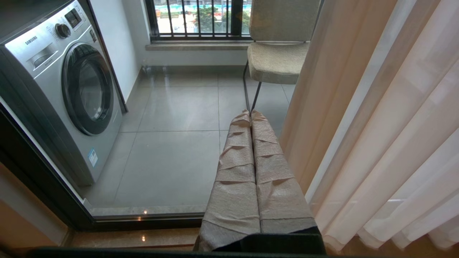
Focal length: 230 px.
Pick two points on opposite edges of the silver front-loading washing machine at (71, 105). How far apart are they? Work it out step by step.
True span ≈ 74.6 cm
Opposite edges: (27, 27), (104, 163)
Span in pixels = √((104 − 27)² + (163 − 27)²) = 156 px
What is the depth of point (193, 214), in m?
1.139
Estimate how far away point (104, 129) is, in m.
1.305
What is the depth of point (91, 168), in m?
1.203
